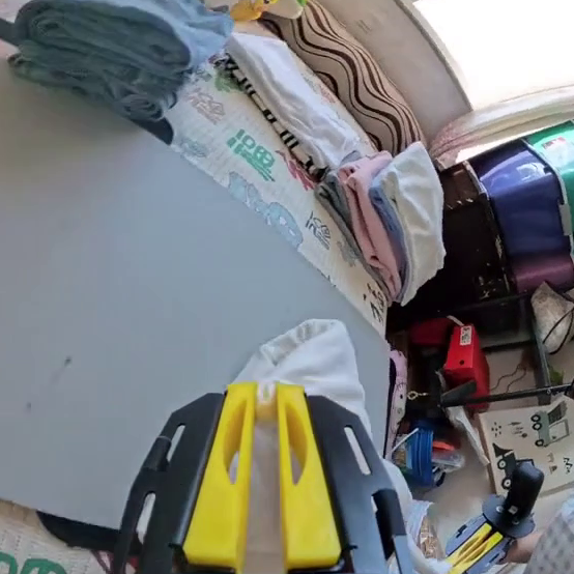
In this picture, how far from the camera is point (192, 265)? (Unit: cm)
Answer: Around 35.6 cm
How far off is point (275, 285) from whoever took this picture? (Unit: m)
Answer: Around 0.451 m
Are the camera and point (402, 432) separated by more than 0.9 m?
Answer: Yes
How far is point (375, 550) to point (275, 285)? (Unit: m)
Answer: Around 0.412 m
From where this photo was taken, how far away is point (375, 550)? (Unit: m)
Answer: Around 0.046 m
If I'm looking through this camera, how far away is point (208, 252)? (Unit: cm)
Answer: Around 38.3 cm
